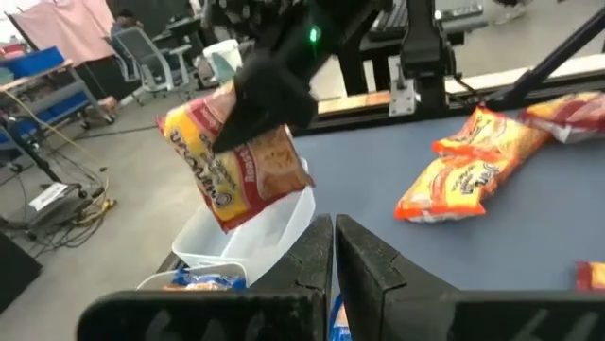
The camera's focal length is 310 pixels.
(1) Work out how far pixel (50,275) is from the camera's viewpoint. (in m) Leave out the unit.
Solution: 2.008
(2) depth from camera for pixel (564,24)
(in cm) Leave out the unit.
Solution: 285.6
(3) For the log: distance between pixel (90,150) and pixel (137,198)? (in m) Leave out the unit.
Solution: 1.983
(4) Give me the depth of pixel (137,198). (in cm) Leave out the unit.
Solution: 253.2
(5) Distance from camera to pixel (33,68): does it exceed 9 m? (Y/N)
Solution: N
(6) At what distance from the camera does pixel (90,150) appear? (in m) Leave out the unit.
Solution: 3.885
